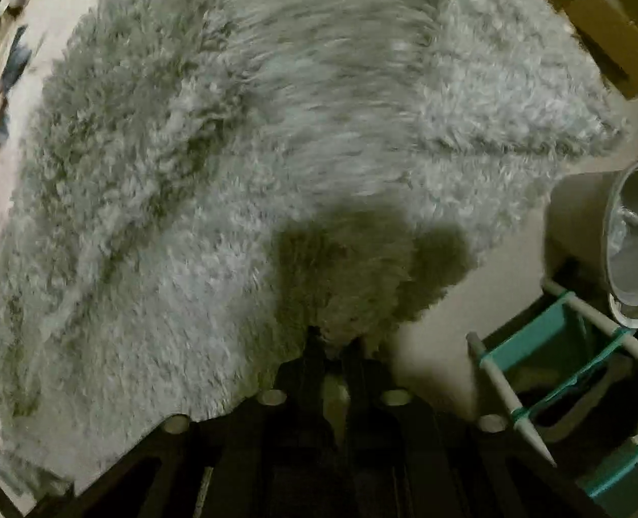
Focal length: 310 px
i need the depth for the spot at column 219, row 180
Reply in plain English.
=> The estimated depth of the spot at column 219, row 180 from the camera is 89 mm.
how far apart the spot at column 290, row 230 and the spot at column 219, row 180
Reply in plain English.
=> Between the spot at column 290, row 230 and the spot at column 219, row 180, the distance is 27 mm.
How much distance separates the camera from the spot at column 202, row 290? Reply in plain English.
=> The spot at column 202, row 290 has a depth from the camera of 97 mm.
